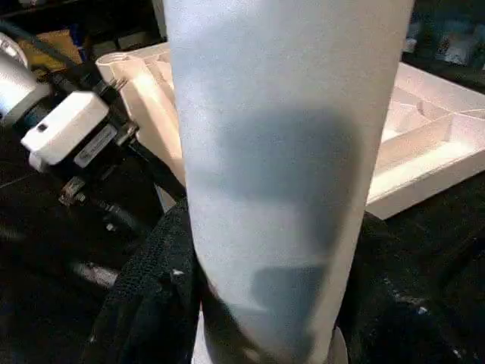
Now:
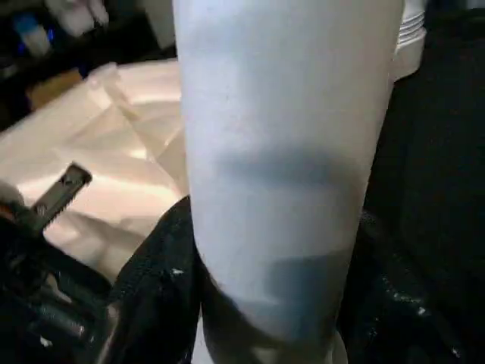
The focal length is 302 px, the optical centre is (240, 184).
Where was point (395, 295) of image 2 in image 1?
on the gripper
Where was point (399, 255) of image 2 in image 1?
on the gripper
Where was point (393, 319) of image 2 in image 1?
on the gripper
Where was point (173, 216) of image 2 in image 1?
on the gripper
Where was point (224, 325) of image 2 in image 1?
on the gripper
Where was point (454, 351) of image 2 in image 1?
on the gripper
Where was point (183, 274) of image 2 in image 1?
on the gripper
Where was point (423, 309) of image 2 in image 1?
on the gripper
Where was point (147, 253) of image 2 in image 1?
on the gripper
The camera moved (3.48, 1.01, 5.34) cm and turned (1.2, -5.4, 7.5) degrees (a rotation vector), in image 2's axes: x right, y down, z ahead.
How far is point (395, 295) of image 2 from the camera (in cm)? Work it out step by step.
Match in image 1: it moves with the camera, so can't triangulate
Depth by eye ~ 5.9 cm
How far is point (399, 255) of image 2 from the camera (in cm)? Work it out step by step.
Match in image 1: it moves with the camera, so can't triangulate
Depth by eye ~ 6.7 cm
